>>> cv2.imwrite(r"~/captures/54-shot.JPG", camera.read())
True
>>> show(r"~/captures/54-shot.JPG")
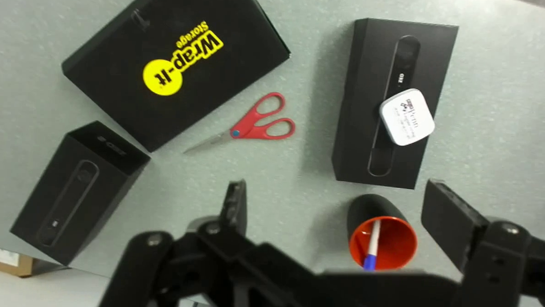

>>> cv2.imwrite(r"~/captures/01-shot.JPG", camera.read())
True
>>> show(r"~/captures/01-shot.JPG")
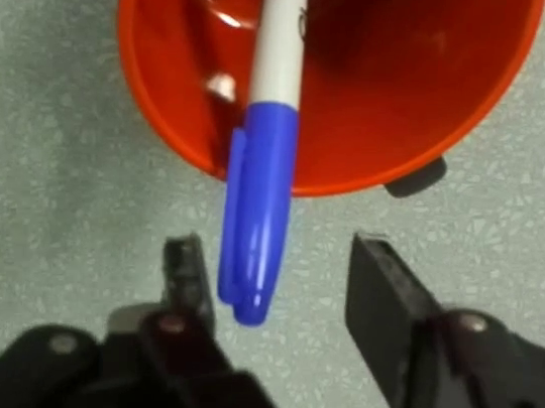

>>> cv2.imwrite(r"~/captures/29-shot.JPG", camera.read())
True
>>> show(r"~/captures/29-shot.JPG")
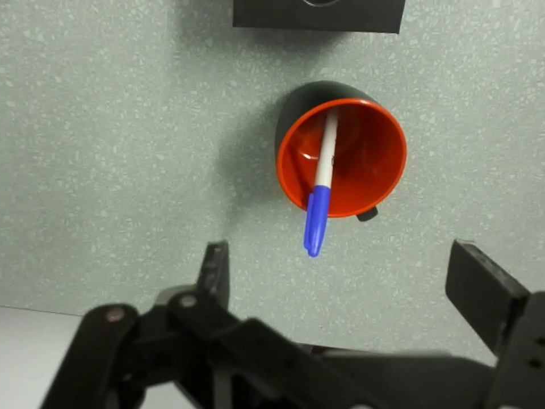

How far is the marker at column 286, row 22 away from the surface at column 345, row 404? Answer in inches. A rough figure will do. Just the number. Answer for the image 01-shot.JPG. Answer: 9
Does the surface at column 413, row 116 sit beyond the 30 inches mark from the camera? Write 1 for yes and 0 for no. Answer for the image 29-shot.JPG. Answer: 0
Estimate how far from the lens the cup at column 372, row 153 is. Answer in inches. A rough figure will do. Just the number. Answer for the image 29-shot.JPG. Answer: 13
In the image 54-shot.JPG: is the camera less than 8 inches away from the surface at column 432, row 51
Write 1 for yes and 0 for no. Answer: 0
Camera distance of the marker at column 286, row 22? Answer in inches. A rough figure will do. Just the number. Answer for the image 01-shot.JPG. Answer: 7
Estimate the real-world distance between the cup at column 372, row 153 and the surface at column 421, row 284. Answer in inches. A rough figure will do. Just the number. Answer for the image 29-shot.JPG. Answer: 8
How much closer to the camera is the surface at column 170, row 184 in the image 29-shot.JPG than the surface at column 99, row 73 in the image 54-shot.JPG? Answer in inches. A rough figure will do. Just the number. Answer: 3
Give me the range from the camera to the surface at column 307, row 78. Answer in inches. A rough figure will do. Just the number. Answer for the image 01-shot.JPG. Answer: 9
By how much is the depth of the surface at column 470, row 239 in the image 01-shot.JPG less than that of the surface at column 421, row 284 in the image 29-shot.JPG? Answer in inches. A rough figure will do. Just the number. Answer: 6
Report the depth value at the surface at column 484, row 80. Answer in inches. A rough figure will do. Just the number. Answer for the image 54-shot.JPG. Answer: 18
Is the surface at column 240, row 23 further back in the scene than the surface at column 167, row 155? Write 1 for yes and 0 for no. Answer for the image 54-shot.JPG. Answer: 0
